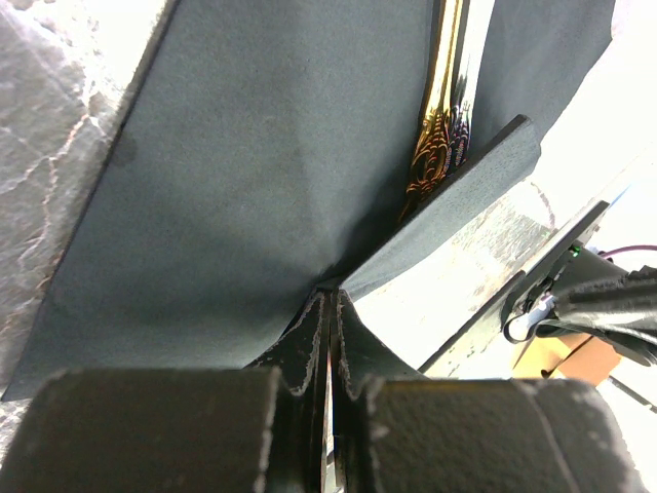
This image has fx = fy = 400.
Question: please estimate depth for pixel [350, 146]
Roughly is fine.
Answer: 12 centimeters.

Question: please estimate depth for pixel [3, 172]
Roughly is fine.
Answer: 6 centimeters.

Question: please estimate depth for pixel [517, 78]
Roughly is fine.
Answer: 16 centimeters.

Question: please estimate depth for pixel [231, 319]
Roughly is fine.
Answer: 12 centimeters.

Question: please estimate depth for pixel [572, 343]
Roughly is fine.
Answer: 71 centimeters.

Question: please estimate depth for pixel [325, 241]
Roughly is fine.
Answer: 13 centimeters.

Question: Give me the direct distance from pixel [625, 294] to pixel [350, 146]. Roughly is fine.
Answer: 12 centimeters.

